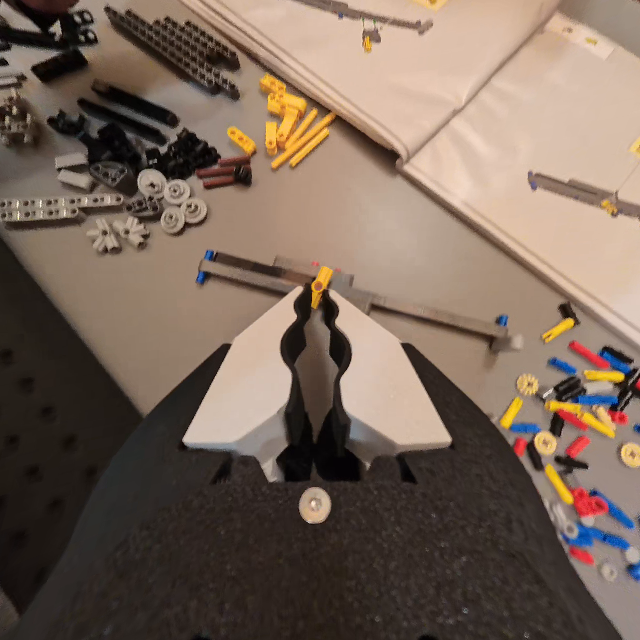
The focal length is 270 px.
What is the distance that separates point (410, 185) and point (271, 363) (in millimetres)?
178

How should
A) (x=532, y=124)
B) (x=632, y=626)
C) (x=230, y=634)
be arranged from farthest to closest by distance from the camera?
(x=532, y=124)
(x=632, y=626)
(x=230, y=634)

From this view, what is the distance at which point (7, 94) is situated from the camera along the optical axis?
21.1cm

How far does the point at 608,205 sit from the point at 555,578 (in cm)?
25.0

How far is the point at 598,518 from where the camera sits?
0.16 m

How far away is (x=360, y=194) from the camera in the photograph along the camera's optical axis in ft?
0.64

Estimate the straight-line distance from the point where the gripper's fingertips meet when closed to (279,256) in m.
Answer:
0.05

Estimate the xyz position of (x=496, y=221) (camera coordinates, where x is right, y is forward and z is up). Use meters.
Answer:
(0.123, 0.187, 0.069)

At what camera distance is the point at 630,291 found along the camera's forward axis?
0.583 feet

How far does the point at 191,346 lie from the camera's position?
0.581 ft

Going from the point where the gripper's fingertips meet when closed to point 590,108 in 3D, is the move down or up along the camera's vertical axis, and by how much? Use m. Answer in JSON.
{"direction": "up", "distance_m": 0.143}

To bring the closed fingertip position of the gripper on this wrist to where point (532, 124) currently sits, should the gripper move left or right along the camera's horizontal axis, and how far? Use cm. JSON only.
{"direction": "right", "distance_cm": 15.8}

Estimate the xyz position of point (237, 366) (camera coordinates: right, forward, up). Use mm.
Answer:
(-27, 86, -15)

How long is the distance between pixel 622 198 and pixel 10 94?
0.47 metres

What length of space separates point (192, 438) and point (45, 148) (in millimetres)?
275

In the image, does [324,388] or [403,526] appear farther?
[324,388]

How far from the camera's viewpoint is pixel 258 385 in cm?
7.9

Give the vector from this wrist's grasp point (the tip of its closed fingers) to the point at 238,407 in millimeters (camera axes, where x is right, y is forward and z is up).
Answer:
(-21, -80, -39)

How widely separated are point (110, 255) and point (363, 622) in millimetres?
232

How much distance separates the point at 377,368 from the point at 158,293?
16.5cm

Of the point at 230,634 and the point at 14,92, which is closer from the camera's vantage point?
the point at 230,634

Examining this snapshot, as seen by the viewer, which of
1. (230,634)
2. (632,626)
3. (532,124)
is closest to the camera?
(230,634)

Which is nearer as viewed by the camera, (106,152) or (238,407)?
(238,407)

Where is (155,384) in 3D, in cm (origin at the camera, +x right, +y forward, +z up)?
(-10.6, 17.3, -4.2)

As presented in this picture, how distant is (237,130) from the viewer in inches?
7.76

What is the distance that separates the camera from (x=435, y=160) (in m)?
0.20

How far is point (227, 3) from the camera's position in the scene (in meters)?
0.22
